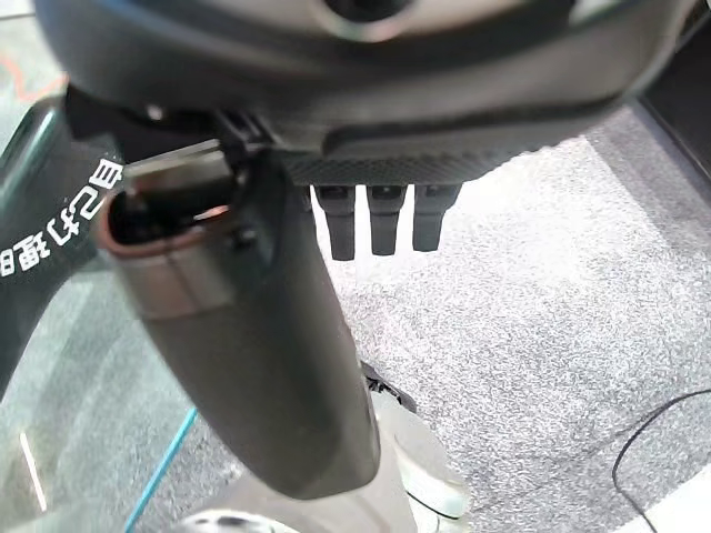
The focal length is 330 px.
- the surface at (597, 311) depth (from camera): 597 millimeters
- the surface at (698, 218) to the surface at (148, 492) dist: 1126 millimeters
- the surface at (460, 343) camera depth: 599 millimeters
- sensor-to-surface at (541, 322) distance: 598 millimeters
